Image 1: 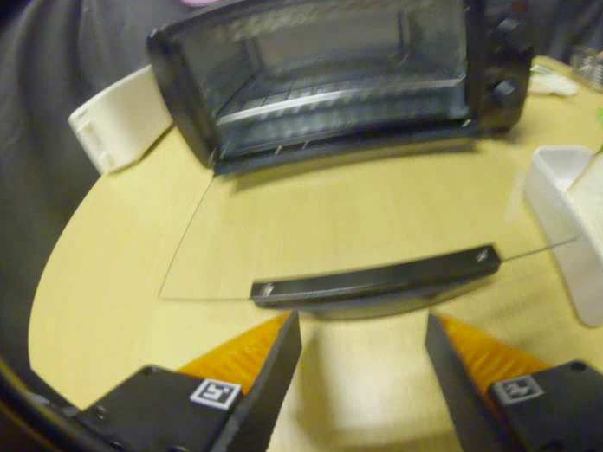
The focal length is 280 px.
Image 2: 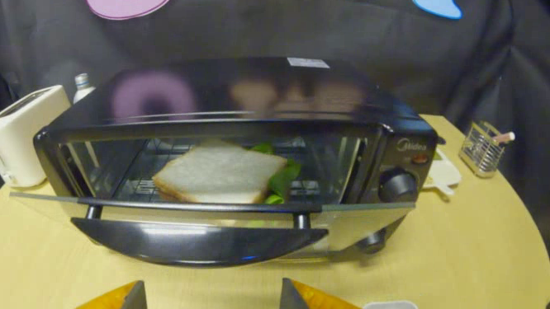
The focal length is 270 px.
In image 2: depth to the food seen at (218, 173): 25.6 cm.
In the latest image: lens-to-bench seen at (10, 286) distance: 18.8 cm.
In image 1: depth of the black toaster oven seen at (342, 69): 34.1 cm.
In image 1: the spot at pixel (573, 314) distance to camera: 10.9 cm.
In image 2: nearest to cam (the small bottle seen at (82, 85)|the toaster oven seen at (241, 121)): The toaster oven.
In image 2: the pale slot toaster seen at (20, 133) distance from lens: 33.0 cm.
